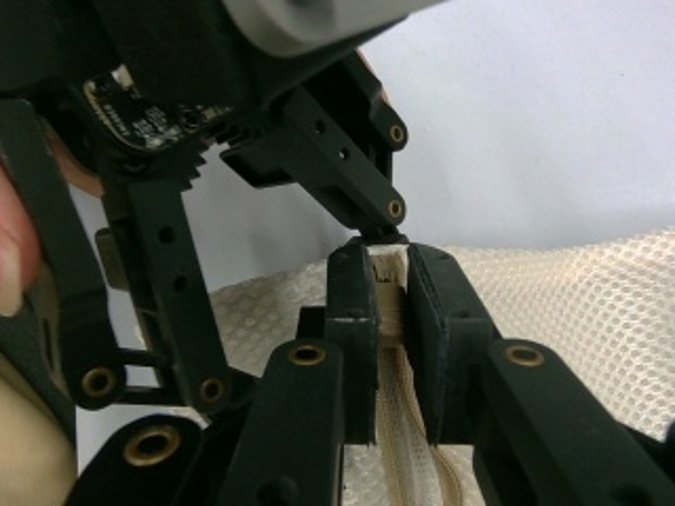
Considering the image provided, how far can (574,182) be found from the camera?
198mm

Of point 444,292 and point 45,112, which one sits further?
point 444,292

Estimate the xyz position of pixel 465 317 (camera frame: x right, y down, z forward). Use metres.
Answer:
(0.025, 0.012, 0.088)

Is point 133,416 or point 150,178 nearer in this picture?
point 150,178

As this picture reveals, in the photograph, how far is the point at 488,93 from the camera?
0.704 feet

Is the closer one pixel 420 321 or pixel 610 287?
pixel 420 321

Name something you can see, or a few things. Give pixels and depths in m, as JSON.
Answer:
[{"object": "beige zipper strip", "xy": [397, 420], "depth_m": 0.123}]

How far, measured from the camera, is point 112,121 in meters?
0.074

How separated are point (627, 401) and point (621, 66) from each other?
0.163 metres

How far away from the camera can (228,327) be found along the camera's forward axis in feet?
0.435

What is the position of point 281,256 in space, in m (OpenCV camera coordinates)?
(-0.022, 0.001, 0.186)

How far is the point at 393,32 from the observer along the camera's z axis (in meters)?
0.227

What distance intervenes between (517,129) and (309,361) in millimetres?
171

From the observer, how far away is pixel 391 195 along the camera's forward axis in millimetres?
139

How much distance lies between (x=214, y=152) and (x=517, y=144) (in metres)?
0.136

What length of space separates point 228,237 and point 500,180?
11.9 cm

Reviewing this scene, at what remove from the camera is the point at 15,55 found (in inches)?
2.75

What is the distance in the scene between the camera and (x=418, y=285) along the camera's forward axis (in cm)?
10.4
